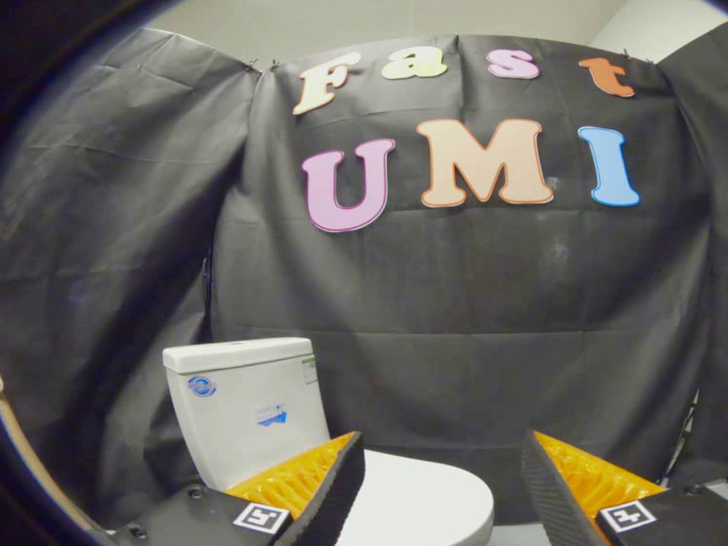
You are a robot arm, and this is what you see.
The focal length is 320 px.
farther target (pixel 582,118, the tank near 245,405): Pixel 582,118.
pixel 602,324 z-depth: 63 cm.
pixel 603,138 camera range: 65 cm.
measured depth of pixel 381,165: 87 cm.
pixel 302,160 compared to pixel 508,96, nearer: Pixel 508,96.
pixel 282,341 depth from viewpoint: 67 cm.
